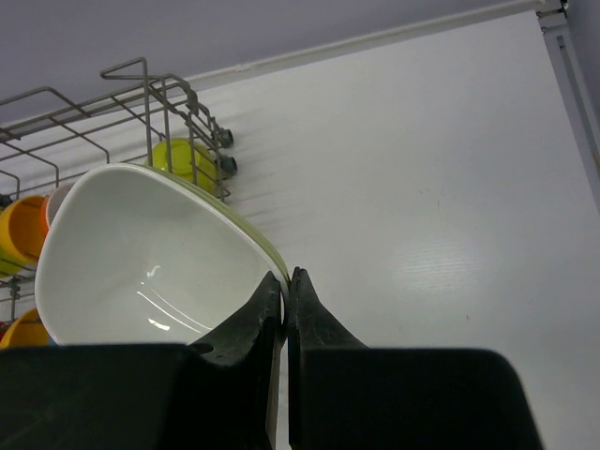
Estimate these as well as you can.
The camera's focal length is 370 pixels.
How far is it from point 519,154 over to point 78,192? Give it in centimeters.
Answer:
57.1cm
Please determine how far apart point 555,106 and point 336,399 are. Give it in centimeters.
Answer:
65.6cm
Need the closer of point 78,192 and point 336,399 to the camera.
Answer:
point 336,399
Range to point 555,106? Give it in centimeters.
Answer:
53.8cm
